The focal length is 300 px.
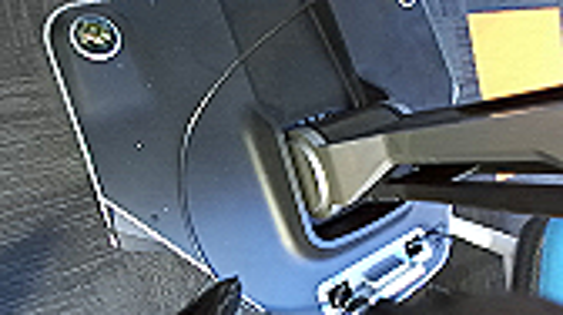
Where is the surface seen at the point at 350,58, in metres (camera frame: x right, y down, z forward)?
(0.127, -0.188, 0.525)

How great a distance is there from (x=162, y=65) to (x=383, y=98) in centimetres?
36.7

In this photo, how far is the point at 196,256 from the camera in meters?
0.386

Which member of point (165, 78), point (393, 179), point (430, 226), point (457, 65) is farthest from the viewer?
point (457, 65)

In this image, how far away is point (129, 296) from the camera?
63.6cm

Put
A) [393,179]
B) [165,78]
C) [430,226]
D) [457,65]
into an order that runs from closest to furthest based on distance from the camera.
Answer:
1. [393,179]
2. [165,78]
3. [430,226]
4. [457,65]

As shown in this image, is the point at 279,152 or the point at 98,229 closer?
the point at 279,152

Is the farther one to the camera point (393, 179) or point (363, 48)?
point (363, 48)

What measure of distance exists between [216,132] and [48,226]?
42.6 centimetres

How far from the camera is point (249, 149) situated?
42.6 centimetres

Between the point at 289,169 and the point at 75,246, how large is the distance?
1.597 feet

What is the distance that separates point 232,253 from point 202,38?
30.6 centimetres

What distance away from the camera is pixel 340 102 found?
534mm

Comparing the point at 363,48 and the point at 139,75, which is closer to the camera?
the point at 139,75

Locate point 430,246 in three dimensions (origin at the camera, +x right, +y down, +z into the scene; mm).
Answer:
(268, 141, 525)

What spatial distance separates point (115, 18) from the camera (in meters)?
0.389

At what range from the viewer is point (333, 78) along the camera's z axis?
54.0cm

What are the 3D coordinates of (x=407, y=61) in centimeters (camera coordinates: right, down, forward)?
(24.8, -19.9, 57.3)

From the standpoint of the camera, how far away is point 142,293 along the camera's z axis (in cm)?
64.8

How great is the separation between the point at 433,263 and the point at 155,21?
585 mm

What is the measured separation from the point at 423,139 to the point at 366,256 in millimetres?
270

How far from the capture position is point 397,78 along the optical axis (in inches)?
21.93

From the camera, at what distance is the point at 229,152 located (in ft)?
1.372
